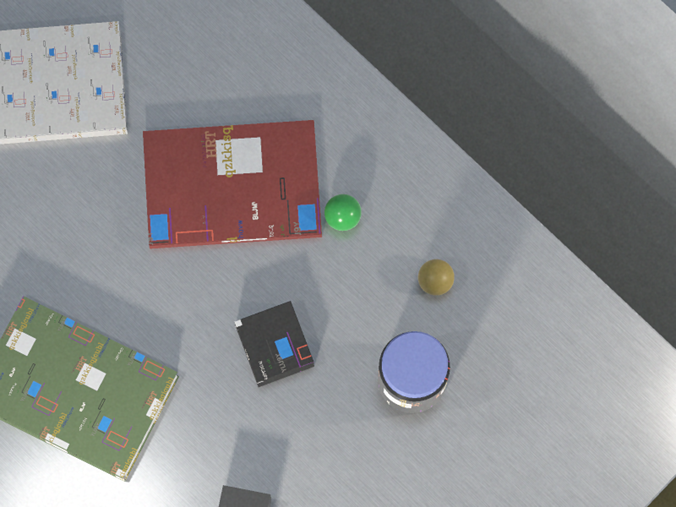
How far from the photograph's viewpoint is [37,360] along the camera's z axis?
2954 millimetres

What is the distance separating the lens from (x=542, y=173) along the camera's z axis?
365.9 cm

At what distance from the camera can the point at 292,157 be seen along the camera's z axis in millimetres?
3022

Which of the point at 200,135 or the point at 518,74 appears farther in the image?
the point at 518,74

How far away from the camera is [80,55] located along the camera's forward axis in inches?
119.66

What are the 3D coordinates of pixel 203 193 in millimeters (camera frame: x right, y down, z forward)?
(-159, -70, 3013)

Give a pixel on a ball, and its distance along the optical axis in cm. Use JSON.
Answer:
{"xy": [436, 277], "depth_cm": 296.6}

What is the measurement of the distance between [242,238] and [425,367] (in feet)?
0.948

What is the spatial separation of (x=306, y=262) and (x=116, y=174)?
0.822 feet

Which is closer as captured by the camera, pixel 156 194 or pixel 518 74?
pixel 156 194

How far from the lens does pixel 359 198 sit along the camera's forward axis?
3029 millimetres

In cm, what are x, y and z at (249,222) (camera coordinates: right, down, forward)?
(-10.4, -3.6, 300.6)

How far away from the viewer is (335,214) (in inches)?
117.44

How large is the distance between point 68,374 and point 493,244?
0.524 m

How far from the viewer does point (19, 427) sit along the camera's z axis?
2939 mm

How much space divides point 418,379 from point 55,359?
1.404 ft

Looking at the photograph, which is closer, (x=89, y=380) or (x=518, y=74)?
(x=89, y=380)

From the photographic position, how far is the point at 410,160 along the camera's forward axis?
3039 millimetres
